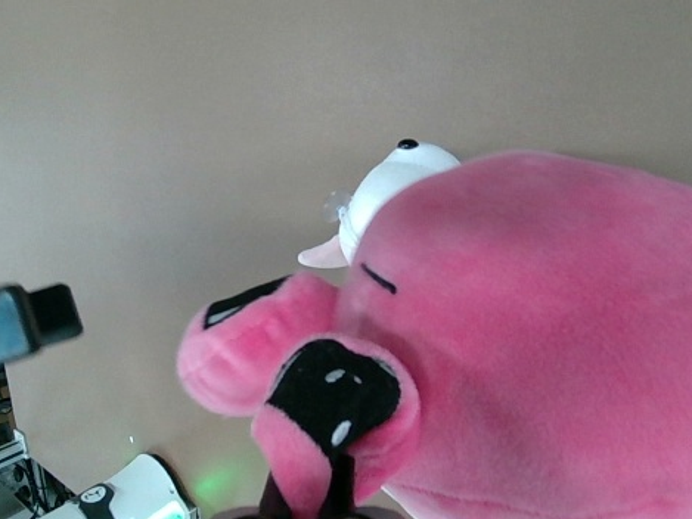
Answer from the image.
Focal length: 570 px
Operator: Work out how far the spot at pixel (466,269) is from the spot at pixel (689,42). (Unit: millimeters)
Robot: about 318 millimeters
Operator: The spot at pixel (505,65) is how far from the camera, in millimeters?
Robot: about 472 millimeters
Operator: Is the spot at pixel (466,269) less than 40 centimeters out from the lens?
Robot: yep
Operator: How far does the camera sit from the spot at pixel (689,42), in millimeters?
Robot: about 388 millimeters
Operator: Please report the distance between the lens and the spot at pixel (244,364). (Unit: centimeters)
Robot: about 18.2 centimeters
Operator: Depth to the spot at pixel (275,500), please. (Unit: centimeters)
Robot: about 13.0 centimeters
